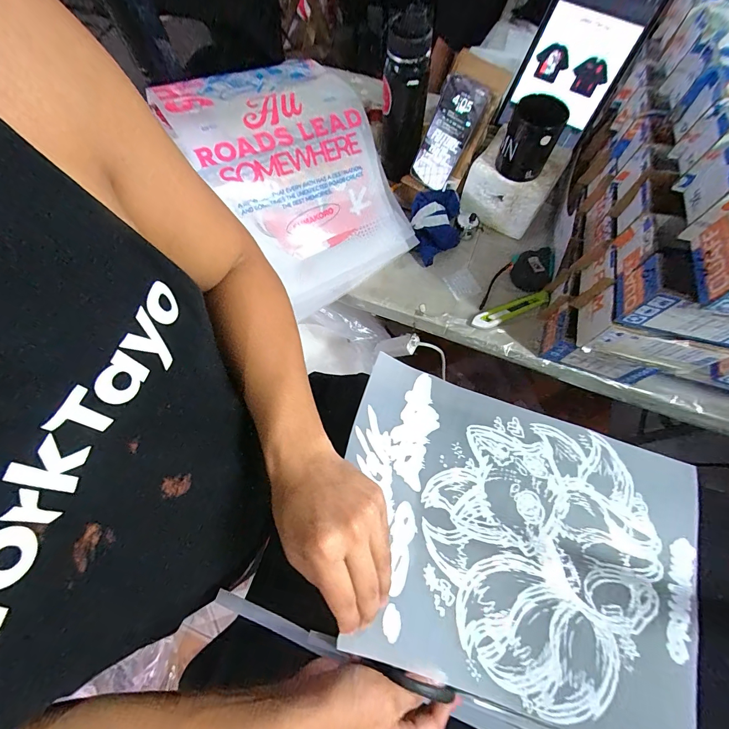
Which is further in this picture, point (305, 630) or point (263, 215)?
point (263, 215)

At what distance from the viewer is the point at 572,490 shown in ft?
1.35

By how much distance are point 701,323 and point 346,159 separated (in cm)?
57.8

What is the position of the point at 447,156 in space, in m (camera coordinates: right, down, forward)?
(0.156, -0.393, 0.677)

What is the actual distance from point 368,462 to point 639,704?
343 mm

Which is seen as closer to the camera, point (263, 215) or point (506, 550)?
point (506, 550)

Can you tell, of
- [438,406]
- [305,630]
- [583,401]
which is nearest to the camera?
[305,630]

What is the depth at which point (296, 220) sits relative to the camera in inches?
25.26

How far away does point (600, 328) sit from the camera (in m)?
0.49

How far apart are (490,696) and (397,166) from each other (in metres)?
1.00

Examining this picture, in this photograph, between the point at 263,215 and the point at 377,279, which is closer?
the point at 263,215

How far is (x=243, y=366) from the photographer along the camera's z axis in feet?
1.00

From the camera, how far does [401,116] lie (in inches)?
29.17

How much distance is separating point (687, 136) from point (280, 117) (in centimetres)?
57.1

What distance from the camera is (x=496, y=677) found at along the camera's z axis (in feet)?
1.08

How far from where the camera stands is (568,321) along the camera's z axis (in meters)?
0.57

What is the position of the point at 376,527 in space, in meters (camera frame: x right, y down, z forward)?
(0.009, 0.121, 0.266)

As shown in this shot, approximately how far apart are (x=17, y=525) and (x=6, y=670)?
0.222ft

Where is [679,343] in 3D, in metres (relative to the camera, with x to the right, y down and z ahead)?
(0.405, -0.027, 0.460)

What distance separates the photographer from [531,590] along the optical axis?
0.38m

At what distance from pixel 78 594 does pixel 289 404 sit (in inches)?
6.68

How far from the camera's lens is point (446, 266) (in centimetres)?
68.4

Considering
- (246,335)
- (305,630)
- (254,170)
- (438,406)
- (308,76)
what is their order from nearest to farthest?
(246,335) → (305,630) → (438,406) → (254,170) → (308,76)
